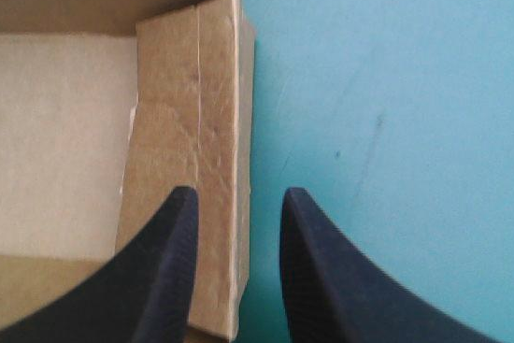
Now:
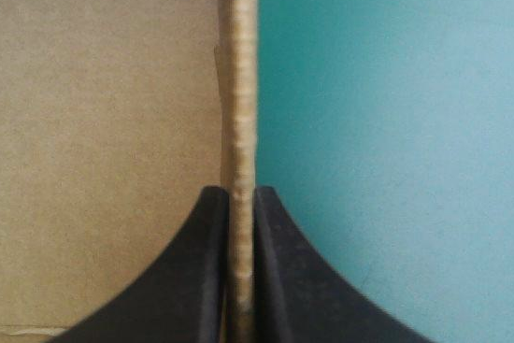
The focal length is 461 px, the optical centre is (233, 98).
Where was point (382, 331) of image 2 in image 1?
on the gripper
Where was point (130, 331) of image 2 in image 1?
on the gripper
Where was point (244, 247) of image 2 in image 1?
moved
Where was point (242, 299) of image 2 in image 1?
moved
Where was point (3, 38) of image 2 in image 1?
out of view
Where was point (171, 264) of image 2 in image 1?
on the gripper
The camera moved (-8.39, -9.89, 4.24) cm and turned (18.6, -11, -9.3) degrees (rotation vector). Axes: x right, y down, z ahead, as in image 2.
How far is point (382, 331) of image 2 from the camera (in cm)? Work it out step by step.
Same point in image 1: it moves with the camera, so can't triangulate
Depth by eye ≈ 6.2 cm
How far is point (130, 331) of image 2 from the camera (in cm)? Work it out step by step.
Same point in image 1: it moves with the camera, so can't triangulate
Depth by eye ≈ 6.1 cm
